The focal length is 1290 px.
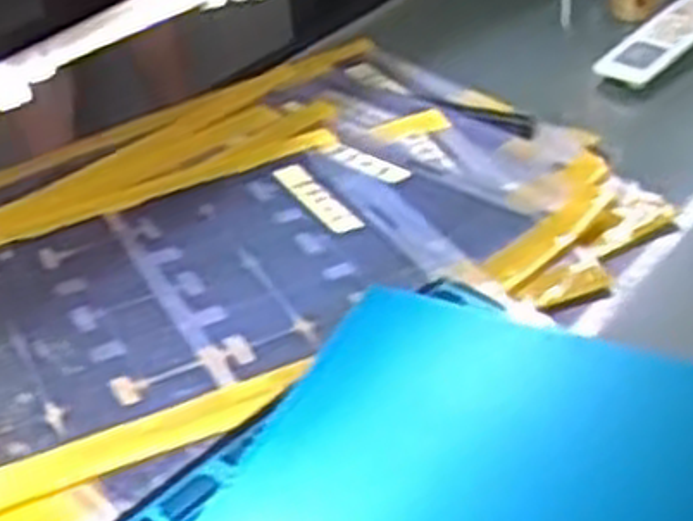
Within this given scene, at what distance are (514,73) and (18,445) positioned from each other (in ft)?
2.361

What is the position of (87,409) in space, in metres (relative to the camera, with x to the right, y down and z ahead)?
(-0.158, 0.091, 0.784)

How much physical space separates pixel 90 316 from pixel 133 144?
0.748 feet

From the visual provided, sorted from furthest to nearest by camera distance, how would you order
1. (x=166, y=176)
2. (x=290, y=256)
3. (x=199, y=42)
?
(x=199, y=42) > (x=166, y=176) > (x=290, y=256)

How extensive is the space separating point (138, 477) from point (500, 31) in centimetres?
70.7

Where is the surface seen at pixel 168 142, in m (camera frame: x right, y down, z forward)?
(-0.145, -0.096, 1.044)

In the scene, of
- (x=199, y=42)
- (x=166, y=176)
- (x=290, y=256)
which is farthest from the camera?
(x=199, y=42)

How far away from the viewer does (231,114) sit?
3.534ft

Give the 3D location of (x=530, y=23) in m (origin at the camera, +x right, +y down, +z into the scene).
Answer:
(0.181, -0.234, 1.266)

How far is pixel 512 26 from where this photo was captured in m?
1.279

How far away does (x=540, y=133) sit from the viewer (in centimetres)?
100.7

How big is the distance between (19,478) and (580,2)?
2.393ft

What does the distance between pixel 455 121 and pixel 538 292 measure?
0.238 meters

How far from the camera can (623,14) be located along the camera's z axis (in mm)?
1153

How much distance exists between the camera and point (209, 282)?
88.3 centimetres

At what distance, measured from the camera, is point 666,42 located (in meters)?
1.078

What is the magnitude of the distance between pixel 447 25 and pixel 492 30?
0.158ft

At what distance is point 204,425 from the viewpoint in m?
0.772

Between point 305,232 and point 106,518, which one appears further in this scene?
point 305,232

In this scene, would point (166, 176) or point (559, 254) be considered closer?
point (559, 254)

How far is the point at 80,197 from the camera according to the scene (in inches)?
38.61

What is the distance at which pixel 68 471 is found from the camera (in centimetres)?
74.7

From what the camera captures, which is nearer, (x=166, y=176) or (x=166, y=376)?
(x=166, y=376)
